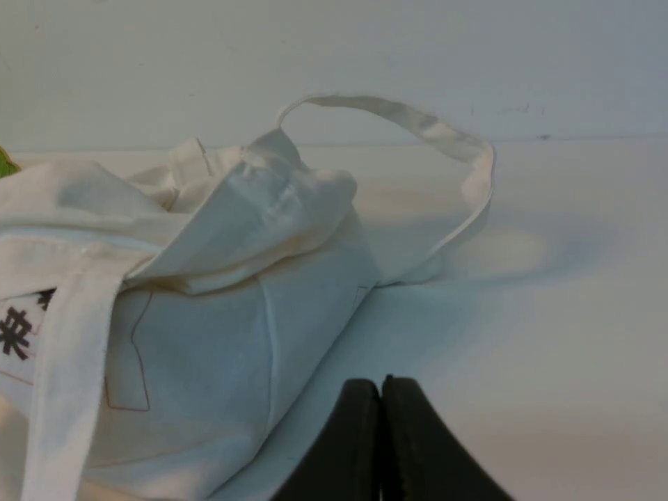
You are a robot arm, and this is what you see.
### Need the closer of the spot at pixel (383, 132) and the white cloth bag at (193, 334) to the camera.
white cloth bag at (193, 334)

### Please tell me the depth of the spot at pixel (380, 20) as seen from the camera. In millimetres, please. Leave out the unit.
521

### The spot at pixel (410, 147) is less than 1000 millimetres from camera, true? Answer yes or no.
yes

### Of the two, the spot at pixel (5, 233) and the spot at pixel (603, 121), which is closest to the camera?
spot at pixel (5, 233)

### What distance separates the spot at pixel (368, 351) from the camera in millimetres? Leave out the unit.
341

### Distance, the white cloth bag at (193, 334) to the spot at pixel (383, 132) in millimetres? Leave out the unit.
381

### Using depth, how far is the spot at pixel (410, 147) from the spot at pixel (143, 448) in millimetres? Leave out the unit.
402

